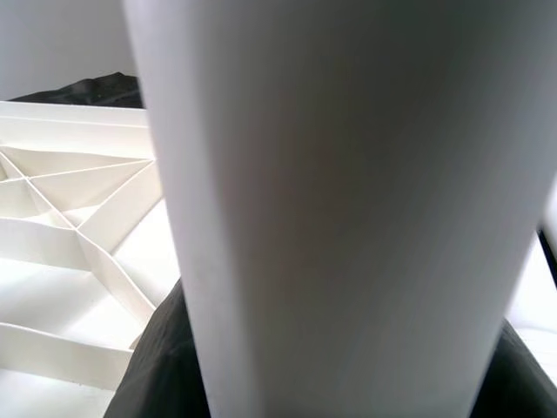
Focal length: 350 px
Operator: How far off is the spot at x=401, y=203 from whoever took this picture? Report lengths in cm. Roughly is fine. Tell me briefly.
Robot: It's roughly 5 centimeters from the lens.
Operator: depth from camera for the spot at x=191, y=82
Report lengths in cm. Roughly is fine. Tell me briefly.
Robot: About 5 centimeters from the camera.
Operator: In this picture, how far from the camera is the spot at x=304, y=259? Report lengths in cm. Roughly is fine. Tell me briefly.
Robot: Somewhere near 5 centimeters.
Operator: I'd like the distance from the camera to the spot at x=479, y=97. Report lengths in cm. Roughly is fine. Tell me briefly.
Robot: 4 centimeters or so.
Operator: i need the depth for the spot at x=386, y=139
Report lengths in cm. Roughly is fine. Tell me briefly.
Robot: I'd estimate 4 centimeters.
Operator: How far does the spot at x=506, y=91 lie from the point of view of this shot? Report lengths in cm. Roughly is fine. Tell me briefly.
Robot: Maybe 4 centimeters.
